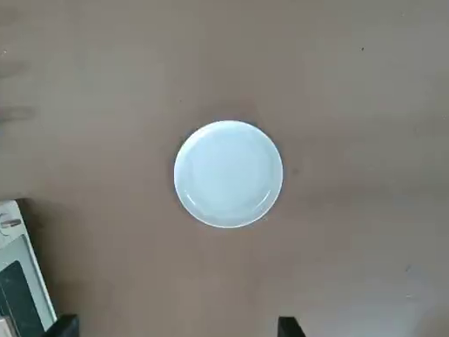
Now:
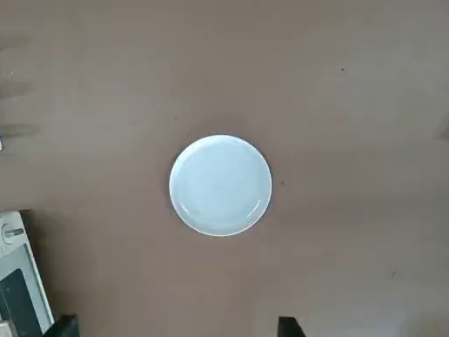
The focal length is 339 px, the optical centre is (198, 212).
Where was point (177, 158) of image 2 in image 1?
[182, 145]
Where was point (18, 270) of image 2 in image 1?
[16, 262]
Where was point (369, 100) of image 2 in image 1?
[390, 83]
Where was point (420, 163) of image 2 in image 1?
[442, 151]
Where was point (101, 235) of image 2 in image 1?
[102, 225]
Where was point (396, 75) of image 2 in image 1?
[421, 55]
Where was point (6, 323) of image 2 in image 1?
[4, 319]
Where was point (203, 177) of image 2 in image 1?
[209, 165]
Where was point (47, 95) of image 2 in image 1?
[43, 76]
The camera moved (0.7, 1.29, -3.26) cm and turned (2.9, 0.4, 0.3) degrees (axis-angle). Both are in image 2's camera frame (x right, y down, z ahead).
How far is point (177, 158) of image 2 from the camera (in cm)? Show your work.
Same point in image 1: (182, 145)
Lens distortion: small
With the camera's turn undone = (182, 145) rotated by (-2.9, -0.4, -0.3) degrees = (179, 163)
Parallax in y = 163 − 158 = 5 px, too small to triangulate
Estimated depth ≈ 62.4 cm
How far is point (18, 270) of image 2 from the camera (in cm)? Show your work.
Same point in image 1: (16, 262)
Lens distortion: small
With the camera's turn undone = (16, 262) rotated by (-2.9, -0.4, -0.3) degrees = (12, 281)
Parallax in y = 281 − 270 = 11 px
Pixels from centre = 281 − 212 = 69 px
Depth = (focal length × move down − pixels from centre × move ahead) / parallax = (339 × 1.29 − 69 × (-3.26)) / 11 = (437.31 − (-224.94)) / 11 = 662.25 / 11 = 60.2 cm
